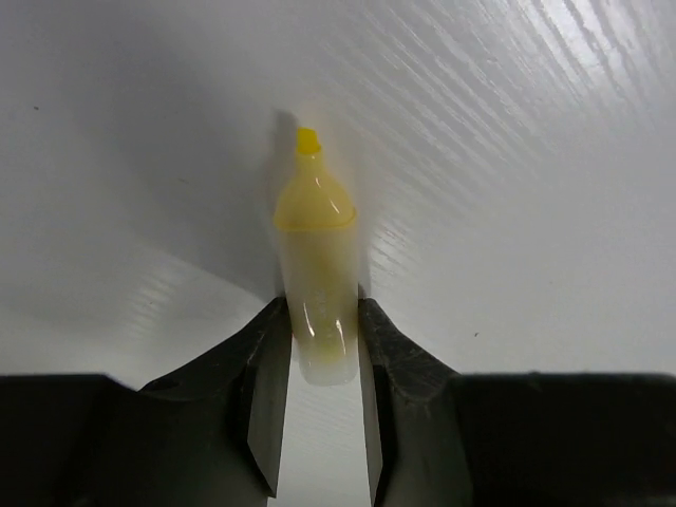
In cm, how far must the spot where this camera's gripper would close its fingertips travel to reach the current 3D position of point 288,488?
16.2

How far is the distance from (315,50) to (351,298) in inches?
2.92

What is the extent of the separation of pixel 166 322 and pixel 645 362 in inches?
8.35

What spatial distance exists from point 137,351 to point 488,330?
13.8cm

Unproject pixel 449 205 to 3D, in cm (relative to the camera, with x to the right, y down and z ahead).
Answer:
(3.3, -1.6, 12.6)

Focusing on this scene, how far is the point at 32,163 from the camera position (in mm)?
106

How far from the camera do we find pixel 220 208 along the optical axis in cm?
12.0

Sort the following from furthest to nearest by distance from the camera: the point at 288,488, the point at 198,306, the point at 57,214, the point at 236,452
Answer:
the point at 288,488, the point at 198,306, the point at 57,214, the point at 236,452

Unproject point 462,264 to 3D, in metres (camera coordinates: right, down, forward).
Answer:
(0.042, 0.002, 0.142)

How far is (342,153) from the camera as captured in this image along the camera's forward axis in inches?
4.42

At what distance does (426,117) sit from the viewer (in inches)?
4.23

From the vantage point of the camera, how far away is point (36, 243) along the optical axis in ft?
0.401

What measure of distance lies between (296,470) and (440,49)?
223 millimetres

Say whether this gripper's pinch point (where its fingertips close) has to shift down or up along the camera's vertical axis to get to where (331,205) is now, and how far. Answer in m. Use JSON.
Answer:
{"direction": "up", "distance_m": 0.031}

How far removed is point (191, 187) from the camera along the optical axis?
0.377ft

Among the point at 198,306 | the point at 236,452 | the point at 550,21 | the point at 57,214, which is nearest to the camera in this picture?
the point at 236,452

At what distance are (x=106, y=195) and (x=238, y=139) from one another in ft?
0.136

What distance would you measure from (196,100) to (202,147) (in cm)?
1.2

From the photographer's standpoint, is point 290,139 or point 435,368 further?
point 290,139

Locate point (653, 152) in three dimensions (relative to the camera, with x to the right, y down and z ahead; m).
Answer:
(0.092, -0.031, 0.120)

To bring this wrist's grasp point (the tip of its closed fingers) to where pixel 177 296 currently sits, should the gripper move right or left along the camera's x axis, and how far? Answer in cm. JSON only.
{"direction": "left", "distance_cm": 5.0}

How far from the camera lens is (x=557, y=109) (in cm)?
10.9

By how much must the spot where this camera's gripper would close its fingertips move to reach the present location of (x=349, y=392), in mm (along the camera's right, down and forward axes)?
(9, 44, 38)

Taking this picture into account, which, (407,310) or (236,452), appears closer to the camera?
(236,452)

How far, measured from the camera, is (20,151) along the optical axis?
0.104 metres

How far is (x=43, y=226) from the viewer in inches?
4.67

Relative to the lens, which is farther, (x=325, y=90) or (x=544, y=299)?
(x=544, y=299)
